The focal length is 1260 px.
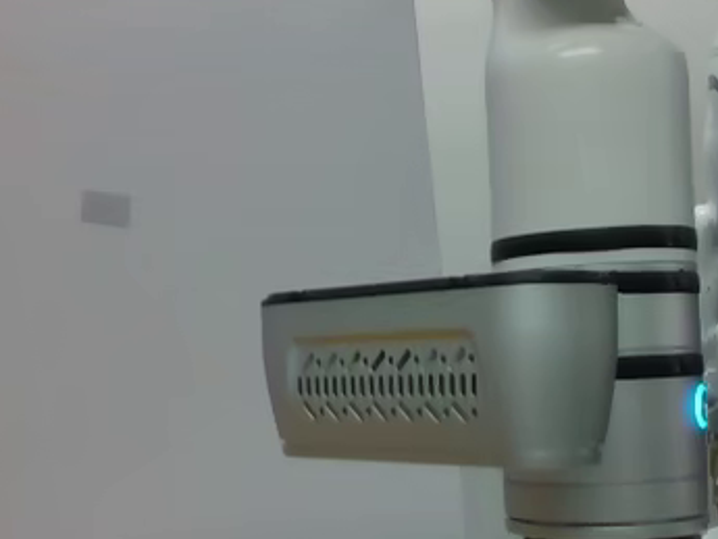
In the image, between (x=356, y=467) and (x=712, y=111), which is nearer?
(x=356, y=467)

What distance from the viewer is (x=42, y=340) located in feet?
2.636

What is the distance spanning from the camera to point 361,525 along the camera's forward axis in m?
0.804

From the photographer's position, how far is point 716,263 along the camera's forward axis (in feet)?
7.488

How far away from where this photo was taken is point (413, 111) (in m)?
0.769

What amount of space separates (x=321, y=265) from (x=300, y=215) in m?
0.033

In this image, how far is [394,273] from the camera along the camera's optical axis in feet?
2.568

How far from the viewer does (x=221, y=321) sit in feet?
2.604

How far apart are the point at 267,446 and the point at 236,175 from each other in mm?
172

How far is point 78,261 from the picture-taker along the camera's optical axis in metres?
0.795

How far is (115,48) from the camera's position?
77.7cm

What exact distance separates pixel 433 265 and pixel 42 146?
25.1cm

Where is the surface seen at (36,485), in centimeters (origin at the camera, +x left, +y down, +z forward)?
(20.9, 14.0, 81.5)

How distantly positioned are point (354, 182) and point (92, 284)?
0.580 ft

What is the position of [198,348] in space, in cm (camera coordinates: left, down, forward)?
(10.1, 5.0, 79.7)

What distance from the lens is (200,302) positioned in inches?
31.22

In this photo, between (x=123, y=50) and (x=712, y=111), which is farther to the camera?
(x=712, y=111)

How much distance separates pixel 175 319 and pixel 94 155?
0.112m

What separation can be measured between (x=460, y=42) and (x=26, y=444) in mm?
1958

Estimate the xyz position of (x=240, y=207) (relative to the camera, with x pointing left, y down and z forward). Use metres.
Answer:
(0.073, -0.038, 0.784)
